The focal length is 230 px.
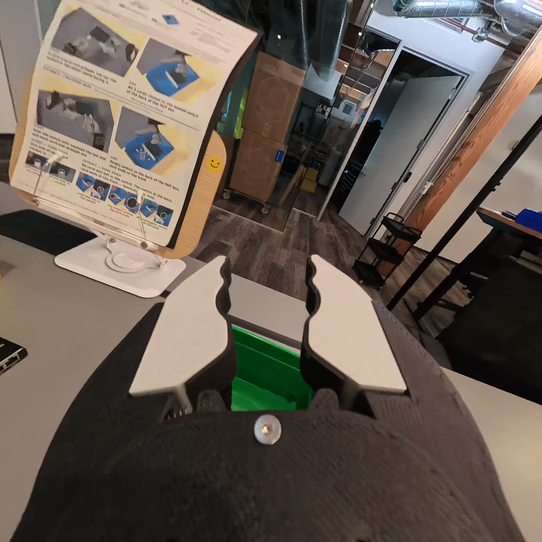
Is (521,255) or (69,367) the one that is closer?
(69,367)

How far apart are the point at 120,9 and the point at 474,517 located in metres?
0.636

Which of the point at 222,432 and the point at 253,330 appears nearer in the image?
the point at 222,432

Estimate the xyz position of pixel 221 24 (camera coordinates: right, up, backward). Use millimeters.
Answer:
(-86, 432, -399)

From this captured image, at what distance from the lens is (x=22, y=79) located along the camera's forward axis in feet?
7.560

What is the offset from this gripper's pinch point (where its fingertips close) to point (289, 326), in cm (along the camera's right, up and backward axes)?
(4.7, -14.3, -41.5)

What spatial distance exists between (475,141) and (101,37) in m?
2.914

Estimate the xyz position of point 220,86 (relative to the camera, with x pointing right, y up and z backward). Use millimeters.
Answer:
(-82, 297, -367)

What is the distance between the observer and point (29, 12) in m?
2.031

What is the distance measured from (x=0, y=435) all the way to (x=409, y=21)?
440.3 centimetres

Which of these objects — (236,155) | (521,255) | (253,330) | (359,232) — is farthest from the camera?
(359,232)

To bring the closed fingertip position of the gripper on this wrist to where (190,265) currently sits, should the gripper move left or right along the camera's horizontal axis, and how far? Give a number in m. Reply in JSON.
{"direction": "left", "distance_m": 0.217}

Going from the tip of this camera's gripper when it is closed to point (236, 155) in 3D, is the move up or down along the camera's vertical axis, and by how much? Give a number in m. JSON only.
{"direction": "up", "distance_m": 1.568}

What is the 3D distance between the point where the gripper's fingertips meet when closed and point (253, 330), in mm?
393

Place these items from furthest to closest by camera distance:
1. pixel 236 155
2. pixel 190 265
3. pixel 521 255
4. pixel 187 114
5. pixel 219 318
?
pixel 236 155, pixel 521 255, pixel 190 265, pixel 187 114, pixel 219 318

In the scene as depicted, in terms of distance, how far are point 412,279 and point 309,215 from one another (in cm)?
264.5

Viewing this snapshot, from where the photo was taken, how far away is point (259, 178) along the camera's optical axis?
297.0cm

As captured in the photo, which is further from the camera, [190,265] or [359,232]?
[359,232]

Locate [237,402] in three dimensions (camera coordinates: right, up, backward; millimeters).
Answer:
(-55, -215, -371)

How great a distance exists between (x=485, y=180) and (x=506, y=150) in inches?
18.35

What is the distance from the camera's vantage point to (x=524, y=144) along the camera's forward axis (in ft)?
3.979

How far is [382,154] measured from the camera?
3.945 metres

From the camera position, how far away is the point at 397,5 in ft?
7.457

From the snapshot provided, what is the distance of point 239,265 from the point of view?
6.572ft

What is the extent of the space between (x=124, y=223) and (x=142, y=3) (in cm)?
36.7

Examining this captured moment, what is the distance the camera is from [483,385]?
681 mm

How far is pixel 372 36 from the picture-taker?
292.6cm
